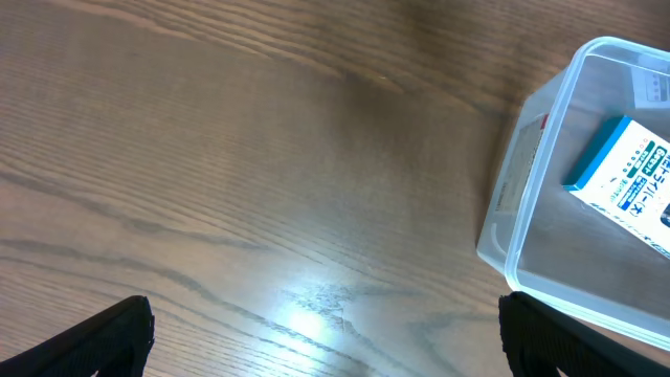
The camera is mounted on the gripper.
If the gripper moves 9 centimetres in the direction it points, is it still short of the container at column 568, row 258, or not?
Answer:
Yes.
Left/right offset of the container with respect to the end effector?
Answer:
It's 22 centimetres right.
